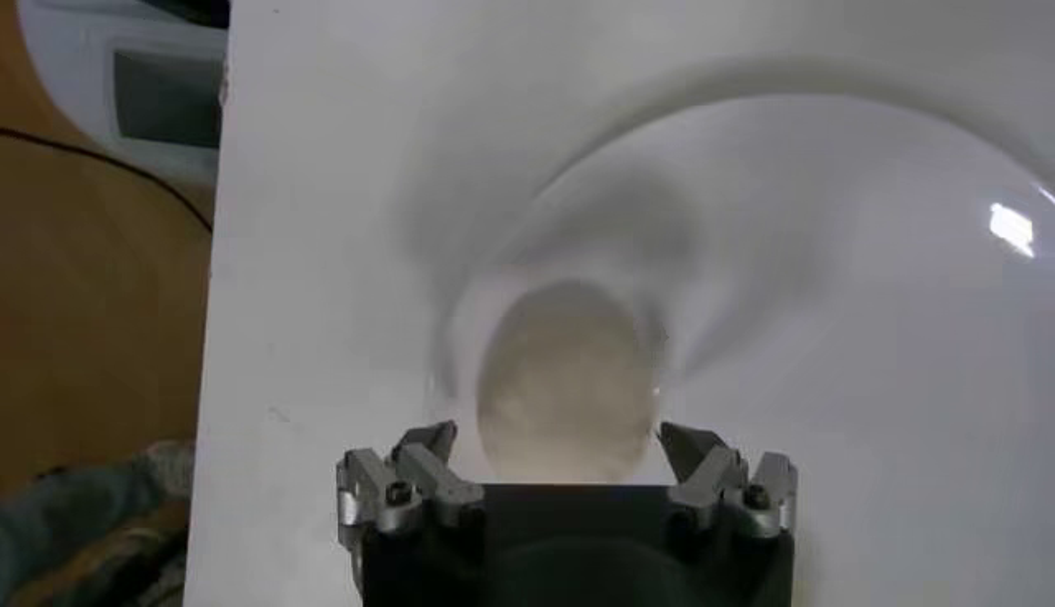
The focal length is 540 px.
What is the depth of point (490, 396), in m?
0.253
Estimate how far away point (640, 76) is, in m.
0.249
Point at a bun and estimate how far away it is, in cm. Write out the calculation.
Pixel: (561, 388)
Edges: (480, 382), (656, 382)
Size in the image = 656 − 480 = 176 px
Actual size ≈ 8.3 cm
Depth = focal length × actual size / size in the image = 540 × 8.3 / 176 = 25.5 cm
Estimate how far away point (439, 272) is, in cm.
26.5
